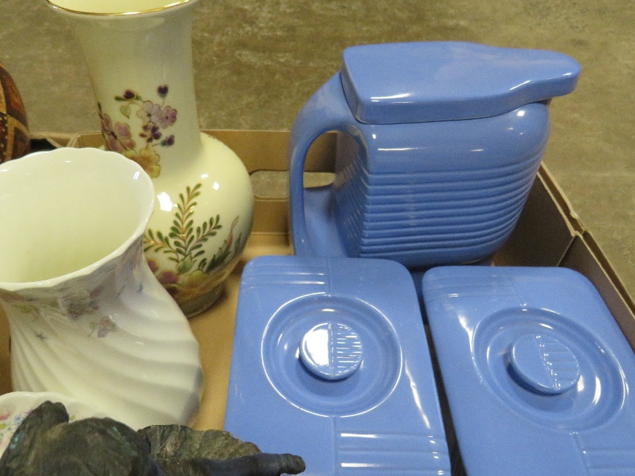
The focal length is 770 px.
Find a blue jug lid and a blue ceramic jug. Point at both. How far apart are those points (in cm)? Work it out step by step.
Blue jug lid: pixel (449, 81), depth ≈ 52.2 cm
Blue ceramic jug: pixel (425, 151), depth ≈ 52.4 cm
Offset in the image plane ≈ 5.0 cm
Depth offset = 52.4 - 52.2 = 0.2 cm
Total distance = √(offset in the image plane² + depth offset²) = √(5.0² + 0.2²) = 5.0 cm
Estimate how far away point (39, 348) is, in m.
0.45
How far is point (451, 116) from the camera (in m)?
0.52
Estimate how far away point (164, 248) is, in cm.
55.8
